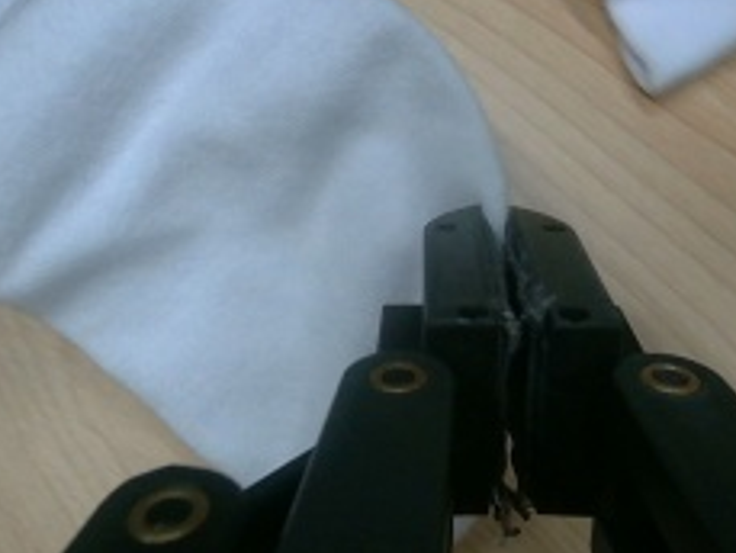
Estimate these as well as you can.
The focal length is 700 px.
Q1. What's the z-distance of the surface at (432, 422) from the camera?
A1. ~6.5 centimetres

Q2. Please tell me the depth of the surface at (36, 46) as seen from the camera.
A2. ~13.1 centimetres

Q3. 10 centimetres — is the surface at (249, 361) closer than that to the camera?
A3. no

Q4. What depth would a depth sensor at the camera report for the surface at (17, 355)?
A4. ~14.3 centimetres

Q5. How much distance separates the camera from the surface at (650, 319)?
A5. ~13.3 centimetres

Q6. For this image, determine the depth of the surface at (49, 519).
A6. ~13.2 centimetres

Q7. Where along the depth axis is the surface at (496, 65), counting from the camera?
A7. ~15.4 centimetres

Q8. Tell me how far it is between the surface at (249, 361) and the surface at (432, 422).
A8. ~5.9 centimetres

